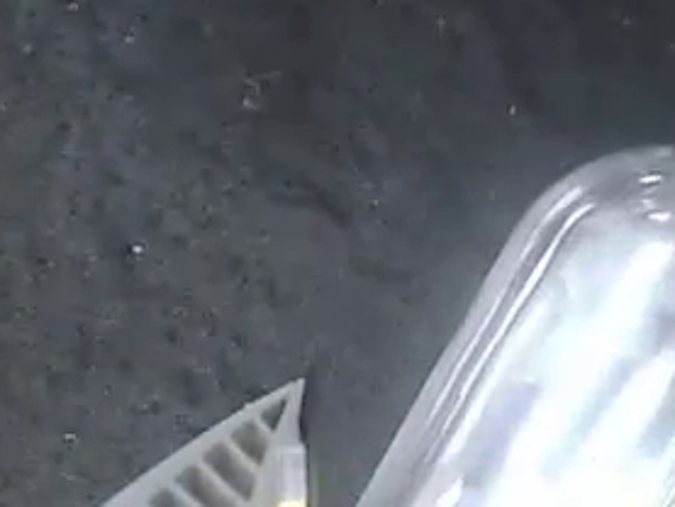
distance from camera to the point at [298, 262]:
0.165 meters.
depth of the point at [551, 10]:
0.144 meters.
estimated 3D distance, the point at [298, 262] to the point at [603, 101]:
0.050 meters.
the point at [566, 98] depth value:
0.146 meters.
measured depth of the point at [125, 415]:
0.182 meters.
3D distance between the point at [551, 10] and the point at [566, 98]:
0.012 meters.
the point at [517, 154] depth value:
0.151 meters.
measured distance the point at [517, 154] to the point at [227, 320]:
0.052 meters.
